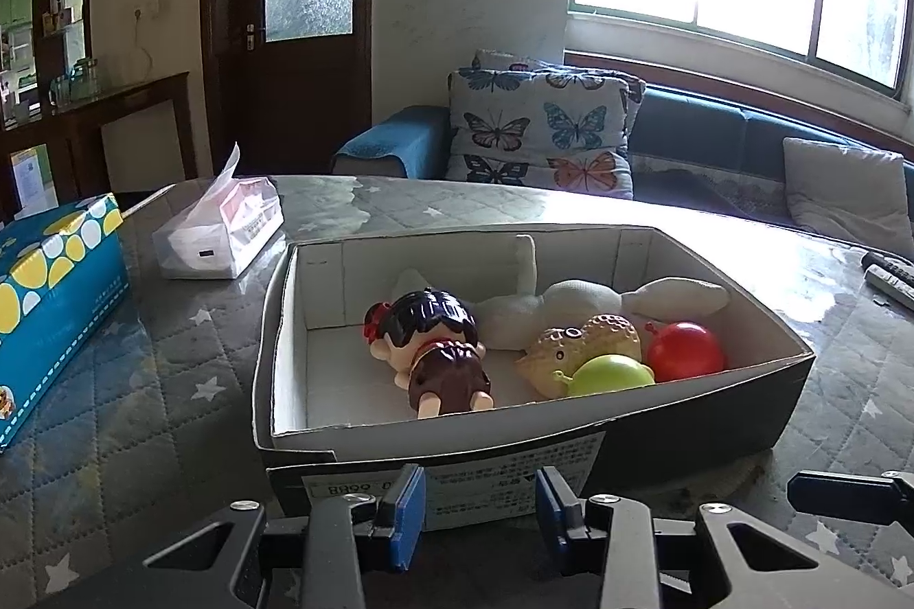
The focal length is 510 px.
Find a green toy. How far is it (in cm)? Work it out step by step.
Pixel: (608, 371)
Edges: (558, 380), (649, 367)
Apparent size = sqrt((649 - 558)^2 + (380 - 367)^2) = 92 px
Real size: about 4.9 cm
Distance from the camera = focal length * real size / apparent size = 510 * 4.9 / 92 = 27.2 cm
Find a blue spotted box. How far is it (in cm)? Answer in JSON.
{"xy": [66, 266], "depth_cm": 29.1}
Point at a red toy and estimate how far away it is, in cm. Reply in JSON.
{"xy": [684, 350], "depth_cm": 28.6}
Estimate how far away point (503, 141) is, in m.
1.568
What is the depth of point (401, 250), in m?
0.340
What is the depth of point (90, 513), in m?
0.211
